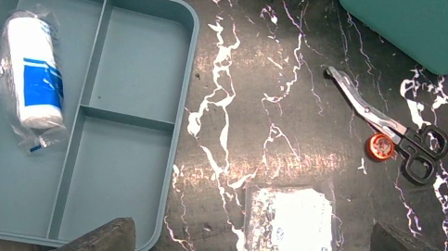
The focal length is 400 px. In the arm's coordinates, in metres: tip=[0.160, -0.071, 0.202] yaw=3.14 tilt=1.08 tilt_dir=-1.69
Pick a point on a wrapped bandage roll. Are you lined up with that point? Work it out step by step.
Wrapped bandage roll: pixel (31, 77)
Where the gripper would land, going straight down: (202, 245)
Offset right in the image ≈ -0.134 m
Offset up in the image ≈ 0.121 m
Image right, in the arm's axes = (cos(yaw), sin(yaw)) = (cos(3.14), sin(3.14)) = (-1.000, 0.002)
Image up, in the arm's axes = (-sin(yaw), cos(yaw)) = (-0.002, -1.000)
Move = offset right * image right + offset up * image up = -0.134 * (-1.000, 0.002) + 0.121 * (-0.002, -1.000) = (0.134, -0.121) m
New position = tip + move = (0.160, -0.071) + (0.134, -0.121) = (0.294, -0.192) m
Distance to move = sqrt(0.134^2 + (-0.121)^2) = 0.181 m
Lined up (within 0.02 m)? 0.181 >= 0.02, so no
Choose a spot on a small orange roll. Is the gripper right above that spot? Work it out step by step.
Small orange roll: pixel (378, 147)
Where the gripper would land, going straight down: (202, 245)
Offset right in the image ≈ 0.161 m
Offset up in the image ≈ 0.091 m
Image right, in the arm's axes = (cos(yaw), sin(yaw)) = (cos(3.14), sin(3.14)) = (-1.000, 0.002)
Image up, in the arm's axes = (-sin(yaw), cos(yaw)) = (-0.002, -1.000)
Move = offset right * image right + offset up * image up = 0.161 * (-1.000, 0.002) + 0.091 * (-0.002, -1.000) = (-0.161, -0.091) m
New position = tip + move = (0.160, -0.071) + (-0.161, -0.091) = (-0.001, -0.162) m
Distance to move = sqrt((-0.161)^2 + (-0.091)^2) = 0.185 m
Lined up (within 0.02 m)? 0.185 >= 0.02, so no
